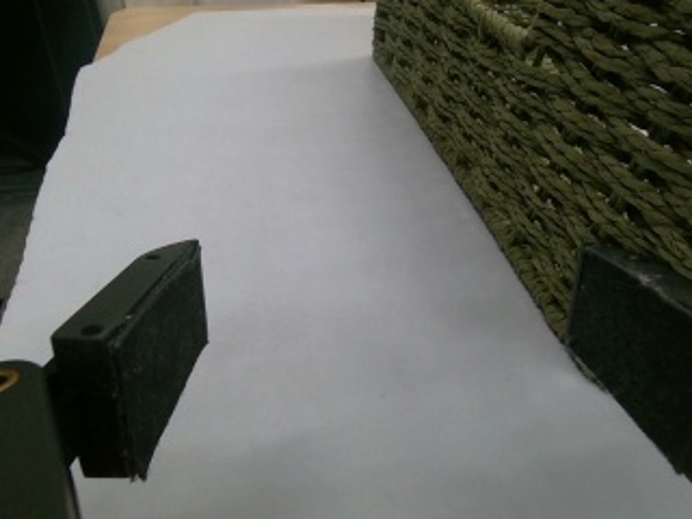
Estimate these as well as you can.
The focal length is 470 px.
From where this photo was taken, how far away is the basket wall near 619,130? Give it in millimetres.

145

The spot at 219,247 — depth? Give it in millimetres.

213

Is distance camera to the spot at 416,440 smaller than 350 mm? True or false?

true

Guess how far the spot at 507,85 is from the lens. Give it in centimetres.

19.7

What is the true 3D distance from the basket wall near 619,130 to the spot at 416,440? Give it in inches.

4.6

